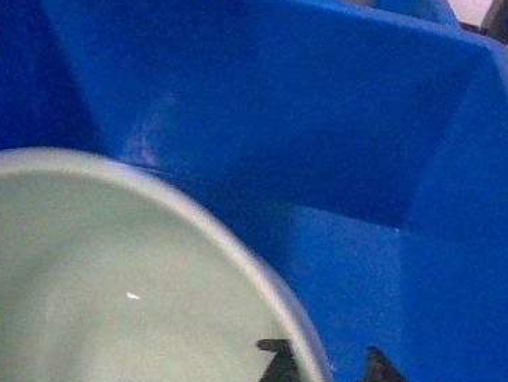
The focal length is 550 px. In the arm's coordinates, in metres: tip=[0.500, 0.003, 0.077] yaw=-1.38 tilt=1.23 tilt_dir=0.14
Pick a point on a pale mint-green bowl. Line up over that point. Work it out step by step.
Pale mint-green bowl: pixel (46, 323)
Where the gripper would land: (325, 359)
Error right in the image ≈ -0.062 m
Error up in the image ≈ 0.023 m
Image right, in the arm's axes = (cos(yaw), sin(yaw)) = (cos(-1.38), sin(-1.38)) = (0.190, -0.982)
Image up, in the arm's axes = (-sin(yaw), cos(yaw)) = (0.982, 0.190)
Move = error right * image right + error up * image up = -0.062 * (0.190, -0.982) + 0.023 * (0.982, 0.190) = (0.011, 0.065) m
Target = tip + move = (0.500, 0.003) + (0.011, 0.065) = (0.511, 0.068) m
Length of the move = sqrt(0.011^2 + 0.065^2) = 0.066 m
Lined up before the move (within 0.02 m)? 0.066 >= 0.02, so no
